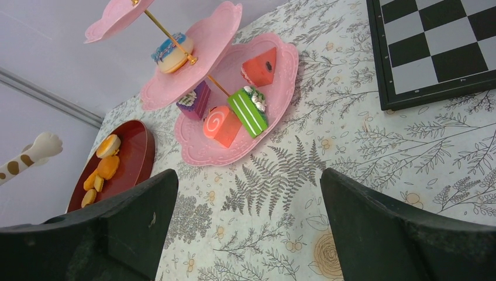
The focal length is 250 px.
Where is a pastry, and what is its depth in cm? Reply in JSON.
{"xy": [192, 103], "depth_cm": 45.7}
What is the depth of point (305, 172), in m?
0.30
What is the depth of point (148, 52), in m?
0.63
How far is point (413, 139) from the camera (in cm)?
24.7
